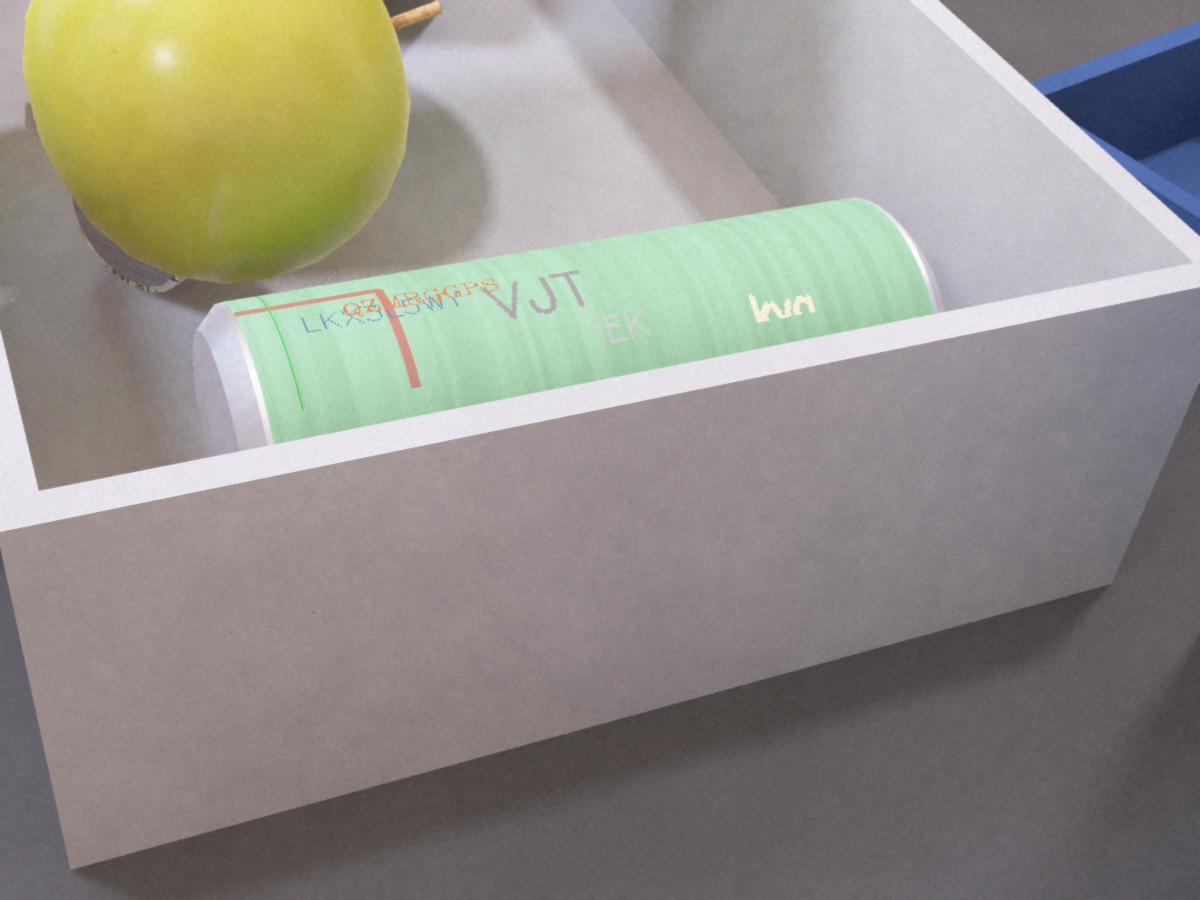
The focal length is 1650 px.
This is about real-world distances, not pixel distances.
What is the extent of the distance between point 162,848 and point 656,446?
0.102 metres

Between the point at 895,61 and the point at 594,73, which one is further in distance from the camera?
the point at 594,73

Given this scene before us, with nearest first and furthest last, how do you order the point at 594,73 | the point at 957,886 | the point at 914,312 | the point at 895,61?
the point at 957,886
the point at 914,312
the point at 895,61
the point at 594,73

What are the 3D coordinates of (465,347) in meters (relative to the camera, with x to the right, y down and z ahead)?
(-0.023, -0.017, 0.277)

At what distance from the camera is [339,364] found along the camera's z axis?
270 mm

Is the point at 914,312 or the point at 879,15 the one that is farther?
the point at 879,15

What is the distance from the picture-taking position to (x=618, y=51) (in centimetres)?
46.0

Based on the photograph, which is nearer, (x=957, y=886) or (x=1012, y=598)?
(x=957, y=886)

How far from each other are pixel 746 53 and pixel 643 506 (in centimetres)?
19.2

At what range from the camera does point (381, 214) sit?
0.392m

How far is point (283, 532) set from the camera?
8.96 inches

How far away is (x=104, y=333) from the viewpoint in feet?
1.149

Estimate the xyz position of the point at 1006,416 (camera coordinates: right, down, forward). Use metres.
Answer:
(0.068, -0.006, 0.276)

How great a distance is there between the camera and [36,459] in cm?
32.0

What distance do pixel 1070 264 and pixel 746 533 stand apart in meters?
0.090

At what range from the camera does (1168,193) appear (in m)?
0.365

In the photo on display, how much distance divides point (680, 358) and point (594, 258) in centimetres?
2.5

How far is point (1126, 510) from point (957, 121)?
0.280 ft

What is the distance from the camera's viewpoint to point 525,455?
9.31 inches

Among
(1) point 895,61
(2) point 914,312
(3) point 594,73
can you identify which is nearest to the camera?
(2) point 914,312

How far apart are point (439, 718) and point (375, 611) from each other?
3.2 cm

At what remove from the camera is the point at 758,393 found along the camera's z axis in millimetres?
247

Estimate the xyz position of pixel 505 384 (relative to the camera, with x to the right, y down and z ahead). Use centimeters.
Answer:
(-1.6, -1.1, 27.8)
